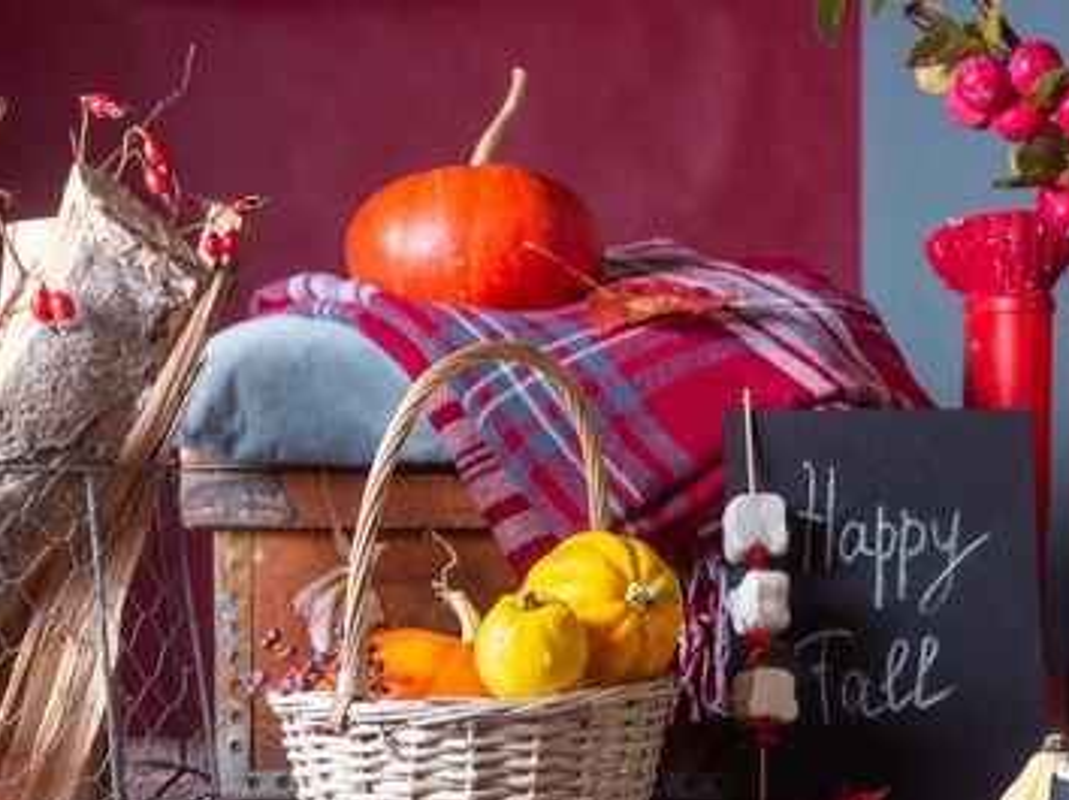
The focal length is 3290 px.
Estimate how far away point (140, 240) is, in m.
1.87
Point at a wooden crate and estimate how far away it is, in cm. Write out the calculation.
Position in the image: (294, 556)
Endpoints: (215, 674), (451, 472)
Apparent size = √((451 − 215)² + (674 − 472)²) = 311 px
Physical size ≈ 20.1 cm
Distance = focal length × physical size ÷ apparent size = 3290 × 20.1 ÷ 311 = 212.6 cm
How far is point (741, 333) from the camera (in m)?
2.17
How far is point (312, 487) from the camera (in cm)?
212.9
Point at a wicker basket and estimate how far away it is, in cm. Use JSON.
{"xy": [463, 741], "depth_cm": 179.5}
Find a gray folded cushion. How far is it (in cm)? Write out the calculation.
Position in the image: (300, 396)
Endpoints: (197, 384), (436, 433)
Apparent size = √((436 − 197)² + (433 − 384)²) = 244 px
Physical size ≈ 15.7 cm
Distance = focal length × physical size ÷ apparent size = 3290 × 15.7 ÷ 244 = 211.7 cm
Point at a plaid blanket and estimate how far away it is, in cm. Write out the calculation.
Position in the image: (629, 393)
Endpoints: (255, 309), (919, 393)
Apparent size = √((919 − 255)² + (393 − 309)²) = 669 px
Physical size ≈ 43.4 cm
Distance = focal length × physical size ÷ apparent size = 3290 × 43.4 ÷ 669 = 213.4 cm
